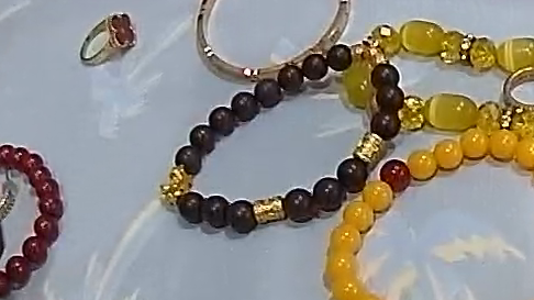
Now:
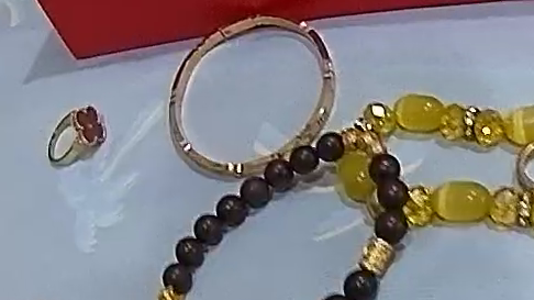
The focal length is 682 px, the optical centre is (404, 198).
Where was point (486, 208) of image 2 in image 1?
[471, 119]
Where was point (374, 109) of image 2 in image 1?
[382, 30]
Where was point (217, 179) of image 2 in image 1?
[233, 81]
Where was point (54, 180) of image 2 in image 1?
[83, 77]
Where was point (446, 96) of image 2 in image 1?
[447, 23]
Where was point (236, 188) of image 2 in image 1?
[251, 88]
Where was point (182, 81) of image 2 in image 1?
out of view
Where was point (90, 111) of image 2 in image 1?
[124, 18]
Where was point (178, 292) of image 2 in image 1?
[187, 171]
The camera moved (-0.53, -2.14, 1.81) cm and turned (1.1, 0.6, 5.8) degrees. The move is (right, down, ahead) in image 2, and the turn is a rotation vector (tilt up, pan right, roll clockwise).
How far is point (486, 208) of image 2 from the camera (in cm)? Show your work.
Match in image 1: (471, 119)
Lens distortion: small
With the camera's turn undone = (471, 119) rotated by (-1.1, -0.6, -5.8) degrees = (456, 126)
Parallax in y = 126 − 208 = -82 px
Pixels from centre = 126 − 198 = -72 px
Depth = (focal length × move down − pixels from centre × move ahead) / parallax = (682 × (-2.14) − (-72) × 1.81) / (-82) = (-1459.48 − (-130.32)) / (-82) = -1329.16 / (-82) = 16.2 cm
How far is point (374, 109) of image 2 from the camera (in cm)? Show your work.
Match in image 1: (382, 30)
Lens distortion: small
With the camera's turn undone = (382, 30) rotated by (-1.1, -0.6, -5.8) degrees = (359, 47)
Parallax in y = 47 − 109 = -62 px
Pixels from centre = 47 − 198 = -151 px
Depth = (focal length × move down − pixels from centre × move ahead) / parallax = (682 × (-2.14) − (-151) × 1.81) / (-62) = (-1459.48 − (-273.31)) / (-62) = -1186.17 / (-62) = 19.1 cm
